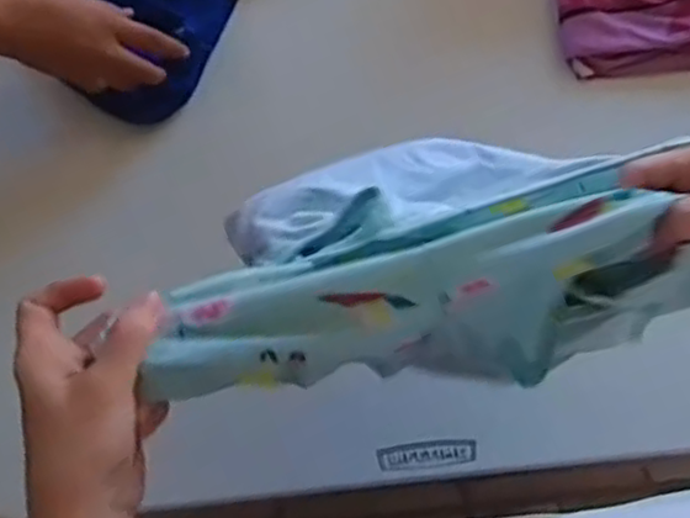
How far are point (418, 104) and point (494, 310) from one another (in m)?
0.359

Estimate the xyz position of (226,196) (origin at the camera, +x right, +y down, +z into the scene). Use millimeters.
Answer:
(-106, -58, 733)

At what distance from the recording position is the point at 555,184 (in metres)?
0.409

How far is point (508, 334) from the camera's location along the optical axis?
0.400 meters

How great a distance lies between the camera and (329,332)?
38.2 centimetres

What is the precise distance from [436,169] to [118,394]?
0.769 feet

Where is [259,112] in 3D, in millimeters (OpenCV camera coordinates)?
(-77, -135, 734)

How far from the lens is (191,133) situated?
73.8 centimetres

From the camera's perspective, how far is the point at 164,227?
2.398 ft

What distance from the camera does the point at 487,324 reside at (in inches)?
15.56

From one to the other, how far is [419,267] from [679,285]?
123 millimetres

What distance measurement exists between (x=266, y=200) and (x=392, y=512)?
3.104 feet

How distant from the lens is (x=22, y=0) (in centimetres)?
62.8

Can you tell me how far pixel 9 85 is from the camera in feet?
2.402

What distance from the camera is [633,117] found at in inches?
28.83

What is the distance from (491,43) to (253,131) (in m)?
0.232

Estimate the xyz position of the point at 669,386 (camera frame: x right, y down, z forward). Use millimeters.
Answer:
(290, 112, 705)
